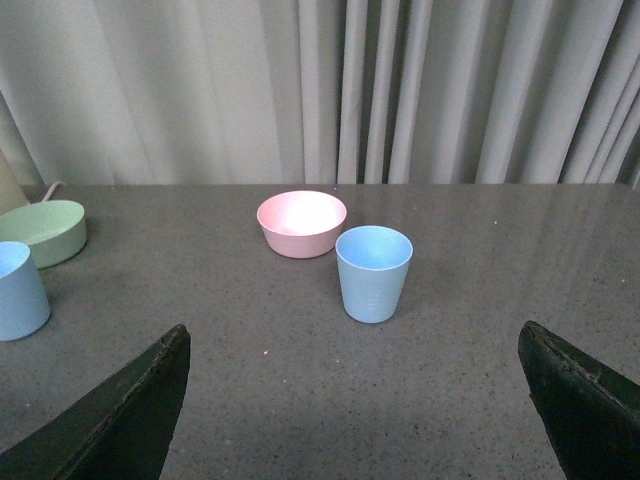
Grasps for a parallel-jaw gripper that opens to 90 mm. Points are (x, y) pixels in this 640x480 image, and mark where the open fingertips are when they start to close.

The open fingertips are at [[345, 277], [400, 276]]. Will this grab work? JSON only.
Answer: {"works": false, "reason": "too_narrow"}

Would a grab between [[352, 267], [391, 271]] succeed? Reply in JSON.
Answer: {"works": false, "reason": "misses"}

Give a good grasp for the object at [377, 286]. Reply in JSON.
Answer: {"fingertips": [[328, 265], [416, 272]]}

